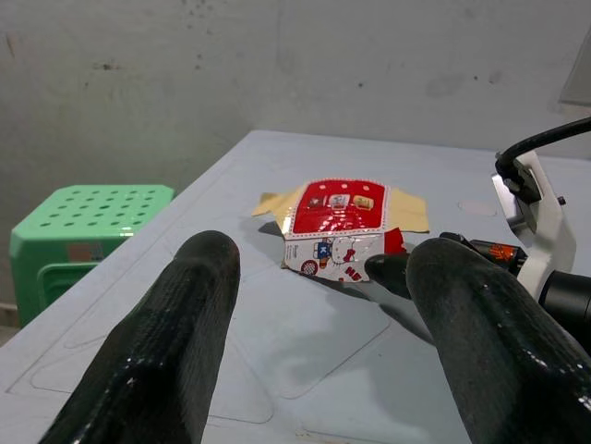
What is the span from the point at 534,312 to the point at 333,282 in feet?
0.818

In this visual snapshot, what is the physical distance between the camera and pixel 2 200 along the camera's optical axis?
101.7 centimetres

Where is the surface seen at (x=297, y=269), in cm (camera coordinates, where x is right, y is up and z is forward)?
(-0.1, -4.2, 32.1)

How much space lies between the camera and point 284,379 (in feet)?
0.703

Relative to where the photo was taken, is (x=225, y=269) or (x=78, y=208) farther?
(x=78, y=208)

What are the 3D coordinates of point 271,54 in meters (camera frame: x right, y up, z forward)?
(-0.064, 0.384, 0.859)

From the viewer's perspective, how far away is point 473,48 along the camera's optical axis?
85.9 centimetres

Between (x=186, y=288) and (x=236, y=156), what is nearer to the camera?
(x=186, y=288)

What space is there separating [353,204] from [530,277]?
0.161 meters

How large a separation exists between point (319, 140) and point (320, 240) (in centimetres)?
58.2

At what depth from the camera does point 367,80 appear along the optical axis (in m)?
0.874

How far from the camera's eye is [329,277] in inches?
12.25

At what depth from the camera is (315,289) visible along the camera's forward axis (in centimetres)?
30.1

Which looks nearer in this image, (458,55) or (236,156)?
(236,156)

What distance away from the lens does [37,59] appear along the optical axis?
872 mm

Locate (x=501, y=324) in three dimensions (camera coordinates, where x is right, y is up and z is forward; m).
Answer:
(0.035, -0.018, 0.064)

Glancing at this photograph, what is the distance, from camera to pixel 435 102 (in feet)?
2.902

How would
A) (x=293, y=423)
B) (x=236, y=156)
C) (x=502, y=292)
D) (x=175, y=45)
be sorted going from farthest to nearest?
1. (x=175, y=45)
2. (x=236, y=156)
3. (x=293, y=423)
4. (x=502, y=292)

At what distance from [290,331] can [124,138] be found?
0.844 m

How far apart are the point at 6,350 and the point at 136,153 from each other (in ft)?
2.613

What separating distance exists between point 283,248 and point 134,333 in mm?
271

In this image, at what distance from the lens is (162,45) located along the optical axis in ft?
2.798

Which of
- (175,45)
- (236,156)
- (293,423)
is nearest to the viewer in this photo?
(293,423)
